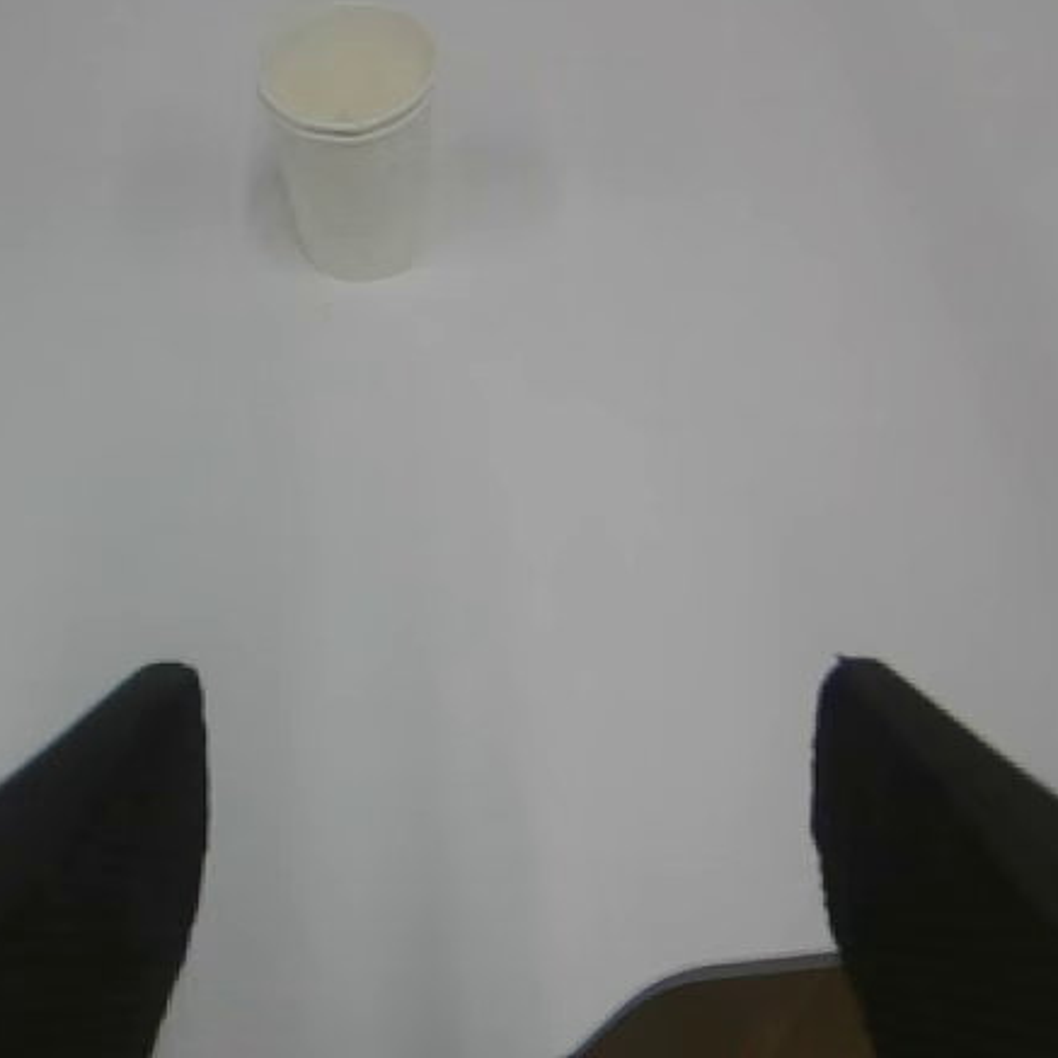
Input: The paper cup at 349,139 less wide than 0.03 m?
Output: No.
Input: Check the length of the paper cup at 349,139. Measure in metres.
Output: 0.105 m.
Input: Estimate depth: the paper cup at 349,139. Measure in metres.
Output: 0.423 m.
